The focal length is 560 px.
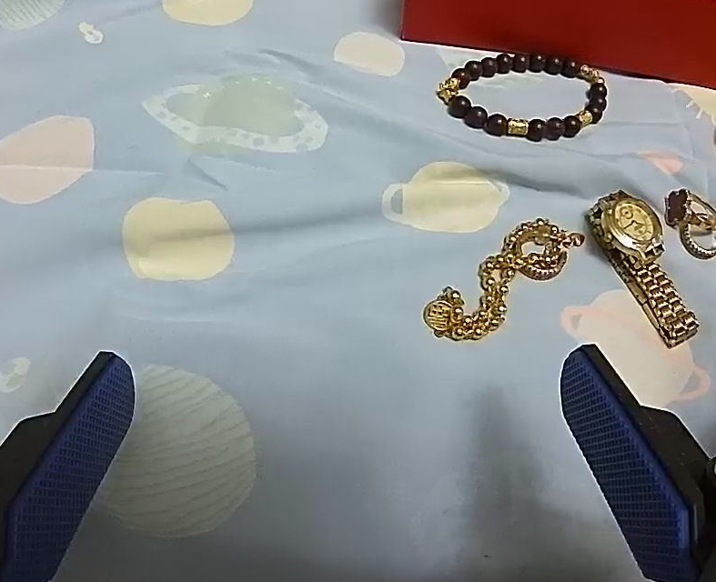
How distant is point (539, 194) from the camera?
0.610ft

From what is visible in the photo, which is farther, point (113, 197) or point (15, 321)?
point (113, 197)

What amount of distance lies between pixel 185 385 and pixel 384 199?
0.09 meters

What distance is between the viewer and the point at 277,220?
0.17m

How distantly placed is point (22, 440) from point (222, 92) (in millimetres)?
160

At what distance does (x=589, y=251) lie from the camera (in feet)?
0.58

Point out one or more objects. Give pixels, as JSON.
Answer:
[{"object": "gold chain", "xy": [493, 285]}]

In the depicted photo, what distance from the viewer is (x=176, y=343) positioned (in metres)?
0.15

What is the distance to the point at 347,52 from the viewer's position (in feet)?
0.72

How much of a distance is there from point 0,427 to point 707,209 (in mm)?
251

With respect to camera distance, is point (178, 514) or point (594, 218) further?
point (594, 218)

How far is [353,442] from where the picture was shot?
143 mm

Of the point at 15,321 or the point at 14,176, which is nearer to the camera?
the point at 15,321

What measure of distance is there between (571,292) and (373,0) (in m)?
0.17

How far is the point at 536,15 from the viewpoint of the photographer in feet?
0.67

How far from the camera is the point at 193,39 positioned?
8.62 inches

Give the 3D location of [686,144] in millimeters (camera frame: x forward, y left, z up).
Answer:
(203, -140, 57)

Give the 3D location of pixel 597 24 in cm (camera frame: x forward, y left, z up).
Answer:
(20.2, -10.2, 10.8)
